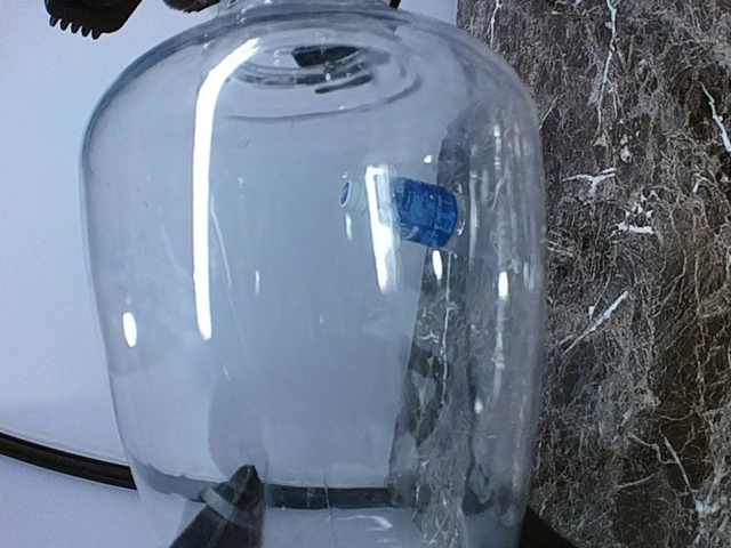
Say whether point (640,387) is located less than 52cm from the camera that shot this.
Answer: Yep
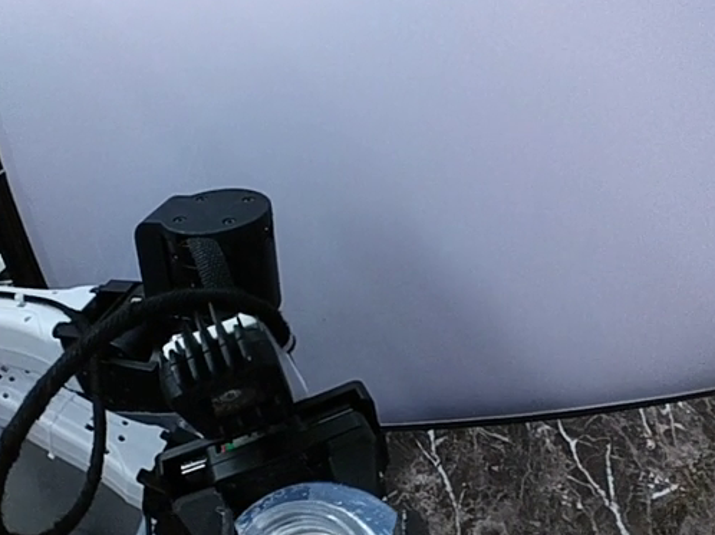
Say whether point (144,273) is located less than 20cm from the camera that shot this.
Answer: Nope
